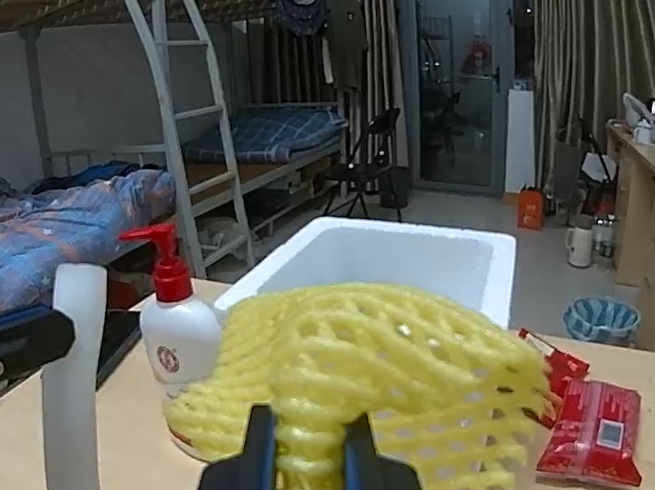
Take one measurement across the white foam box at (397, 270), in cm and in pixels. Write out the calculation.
Physical size ≈ 17.5 cm
Edges: (258, 265), (513, 276)
Size in the image = √((513 - 258)² + (276 - 265)²) = 255 px
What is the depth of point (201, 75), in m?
3.440
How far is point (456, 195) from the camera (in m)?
3.723
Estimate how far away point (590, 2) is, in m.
2.578
